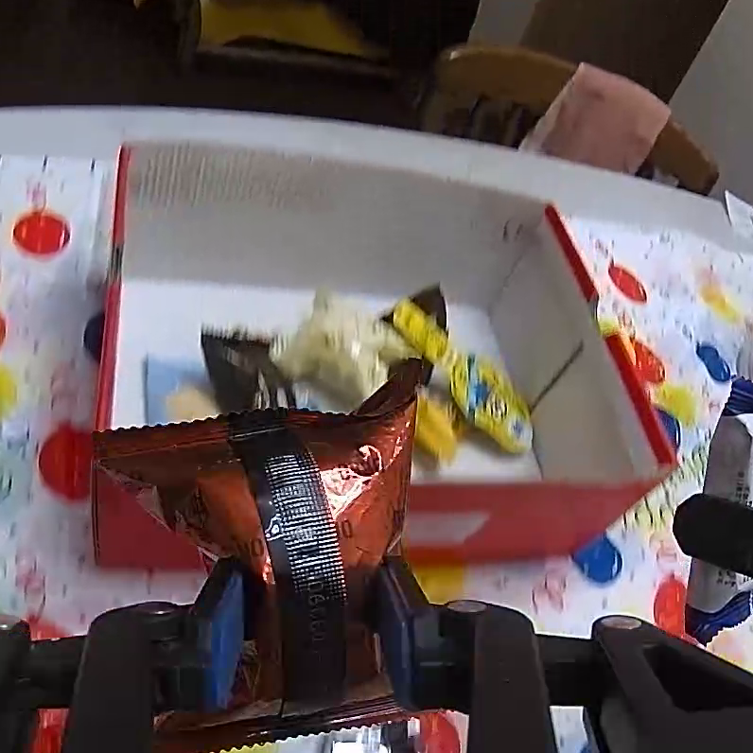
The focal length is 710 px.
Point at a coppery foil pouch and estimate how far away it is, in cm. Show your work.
Pixel: (294, 494)
Edges: (256, 412), (325, 725)
Size in the image = sqrt((325 - 256)^2 + (725 - 412)^2) = 321 px
Actual size ≈ 7.0 cm
Distance from the camera = focal length * actual size / size in the image = 710 * 7.0 / 321 = 15.5 cm
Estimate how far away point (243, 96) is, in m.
1.948
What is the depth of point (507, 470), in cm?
43.6
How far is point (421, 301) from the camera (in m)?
0.440
